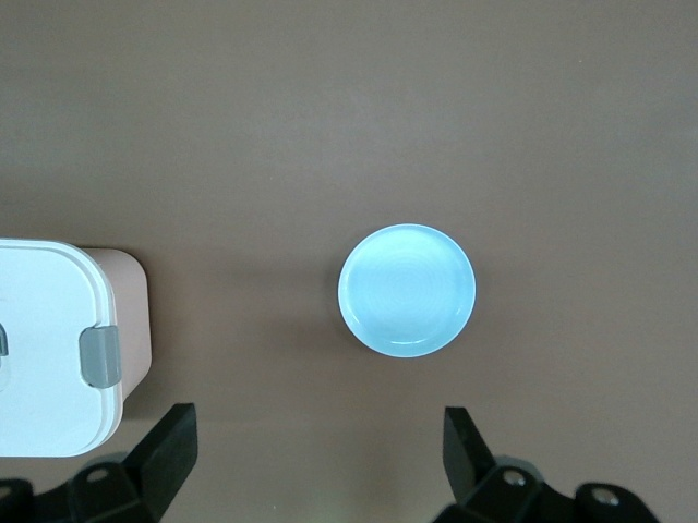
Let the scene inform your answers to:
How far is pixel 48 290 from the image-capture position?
421mm

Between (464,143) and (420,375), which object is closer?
(464,143)

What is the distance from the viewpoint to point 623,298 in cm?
58.6

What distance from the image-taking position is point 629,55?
0.53 meters

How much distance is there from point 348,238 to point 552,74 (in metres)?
0.34

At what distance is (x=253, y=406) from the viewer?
0.61m

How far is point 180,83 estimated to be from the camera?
539 millimetres

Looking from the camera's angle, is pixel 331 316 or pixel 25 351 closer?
pixel 25 351

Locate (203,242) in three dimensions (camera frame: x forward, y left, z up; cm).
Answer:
(57.3, 20.2, 2.8)

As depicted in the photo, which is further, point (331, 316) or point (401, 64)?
point (331, 316)

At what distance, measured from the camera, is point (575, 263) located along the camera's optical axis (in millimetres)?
578

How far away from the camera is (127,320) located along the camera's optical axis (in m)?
0.49

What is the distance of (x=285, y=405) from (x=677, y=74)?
68.8cm

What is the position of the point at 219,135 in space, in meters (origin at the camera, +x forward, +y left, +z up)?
(0.550, 0.172, 0.167)

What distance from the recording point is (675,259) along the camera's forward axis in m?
0.58

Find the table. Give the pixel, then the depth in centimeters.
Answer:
[315, 420], 61.6 centimeters

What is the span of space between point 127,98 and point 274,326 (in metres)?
0.36

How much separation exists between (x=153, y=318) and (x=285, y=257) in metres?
0.21
